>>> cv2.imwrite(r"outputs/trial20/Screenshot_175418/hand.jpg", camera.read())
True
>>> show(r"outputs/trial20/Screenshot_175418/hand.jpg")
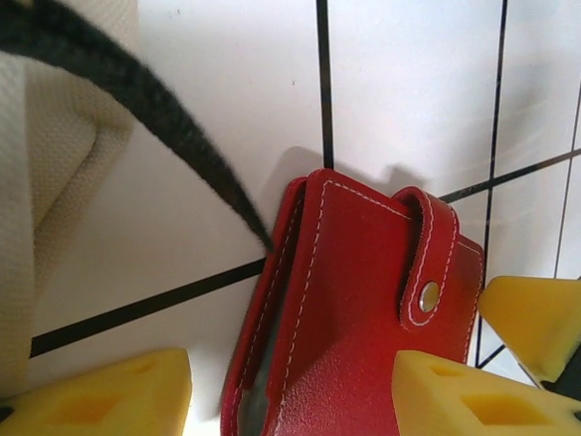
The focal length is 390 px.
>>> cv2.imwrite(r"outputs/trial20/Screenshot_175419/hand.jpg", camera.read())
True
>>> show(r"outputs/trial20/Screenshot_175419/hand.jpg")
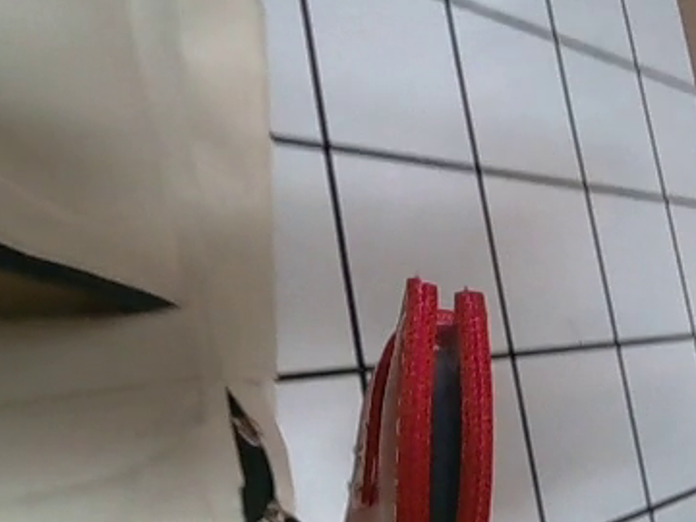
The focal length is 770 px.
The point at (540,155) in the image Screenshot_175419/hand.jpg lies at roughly 45.0cm from the camera.
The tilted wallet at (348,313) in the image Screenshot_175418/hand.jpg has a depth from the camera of 10.8cm.
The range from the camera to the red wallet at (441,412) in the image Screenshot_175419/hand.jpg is 8.5cm.
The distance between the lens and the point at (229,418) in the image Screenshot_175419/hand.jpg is 22.8cm.
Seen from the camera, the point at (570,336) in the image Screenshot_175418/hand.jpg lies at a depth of 11.2cm.
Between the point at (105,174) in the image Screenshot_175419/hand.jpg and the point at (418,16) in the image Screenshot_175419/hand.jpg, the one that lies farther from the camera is the point at (418,16) in the image Screenshot_175419/hand.jpg.
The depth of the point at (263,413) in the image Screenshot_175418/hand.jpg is 10.5cm.
